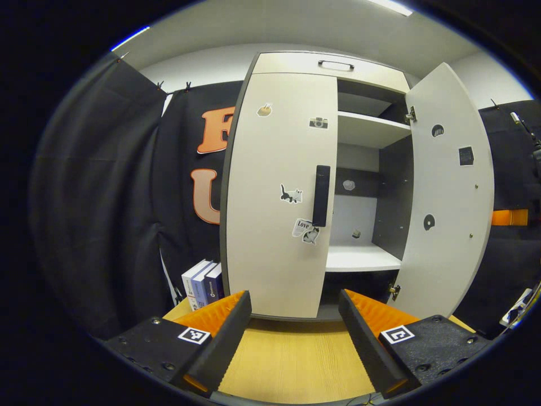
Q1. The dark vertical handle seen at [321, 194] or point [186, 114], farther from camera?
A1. point [186, 114]

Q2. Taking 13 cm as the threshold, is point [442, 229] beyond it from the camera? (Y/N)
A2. Y

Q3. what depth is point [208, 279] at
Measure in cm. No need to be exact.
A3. 47 cm

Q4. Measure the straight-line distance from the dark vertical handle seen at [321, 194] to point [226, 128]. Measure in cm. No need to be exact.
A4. 77 cm

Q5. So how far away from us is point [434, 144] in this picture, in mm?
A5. 273 mm

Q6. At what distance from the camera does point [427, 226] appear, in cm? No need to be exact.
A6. 31 cm

